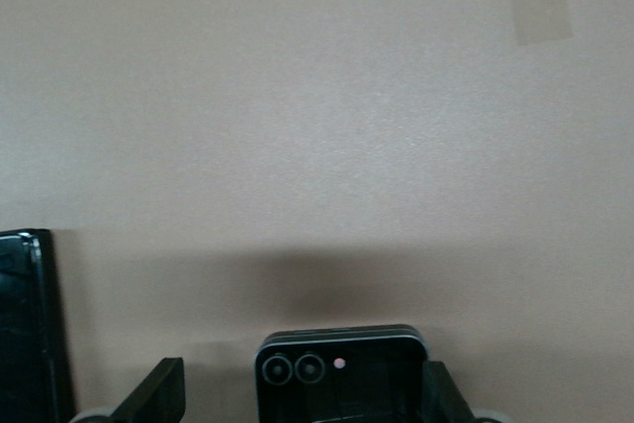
### Tell me the along-axis distance from the gripper's tips to the slab at 20,327. Answer in centimetres. Number only.
0.7

### Shift the hand to face the slab at 20,327: how much over and up or down? Answer in centimetres.
12.1 left / 1.5 up

### To reach the squarish black phone at 342,384, how far do I go left or right, up or down, forward or back? Answer in centimetres.
1.5 right / 0.6 down / 0.1 back

